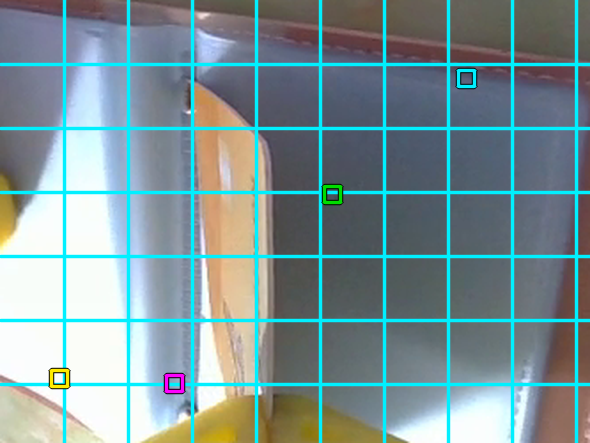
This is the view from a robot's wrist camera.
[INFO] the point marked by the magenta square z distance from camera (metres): 0.153
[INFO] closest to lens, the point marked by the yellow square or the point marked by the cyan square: point marked by the cyan square
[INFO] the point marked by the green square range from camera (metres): 0.117
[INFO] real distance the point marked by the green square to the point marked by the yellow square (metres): 0.098
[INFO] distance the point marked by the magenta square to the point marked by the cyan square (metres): 0.093
